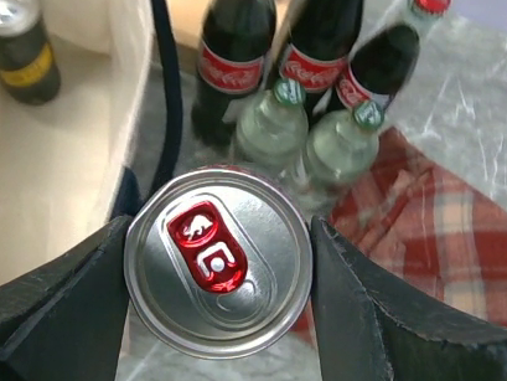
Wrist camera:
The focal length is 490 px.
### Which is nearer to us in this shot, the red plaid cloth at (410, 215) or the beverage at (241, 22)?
Comparing how far the red plaid cloth at (410, 215) and the beverage at (241, 22) are from the camera, the nearer is the beverage.

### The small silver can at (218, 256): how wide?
The real width of the small silver can at (218, 256) is roughly 5.2cm.

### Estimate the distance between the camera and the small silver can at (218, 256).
The image puts the small silver can at (218, 256) at a depth of 12.9cm.

